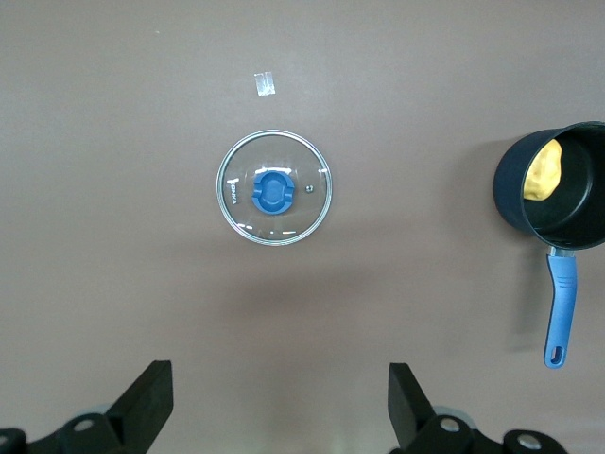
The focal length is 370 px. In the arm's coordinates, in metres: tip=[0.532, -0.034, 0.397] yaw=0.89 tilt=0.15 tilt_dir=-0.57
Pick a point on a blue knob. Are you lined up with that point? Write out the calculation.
Blue knob: at (274, 186)
Spot straight below the gripper: (293, 209)
Offset right in the image ≈ -0.024 m
Offset up in the image ≈ 0.041 m
Image right, in the arm's axes = (cos(yaw), sin(yaw)) = (cos(0.89), sin(0.89)) = (0.629, 0.777)
Image up, in the arm's axes = (-sin(yaw), cos(yaw)) = (-0.777, 0.629)
Move = offset right × image right + offset up × image up = -0.024 × (0.629, 0.777) + 0.041 × (-0.777, 0.629) = (-0.047, 0.007) m
Target = tip + move = (0.532, -0.034) + (-0.047, 0.007) = (0.485, -0.027) m
Distance to move = √((-0.047)² + 0.007²) = 0.048 m
Lined up (within 0.02 m)? 0.048 ≥ 0.02, so no
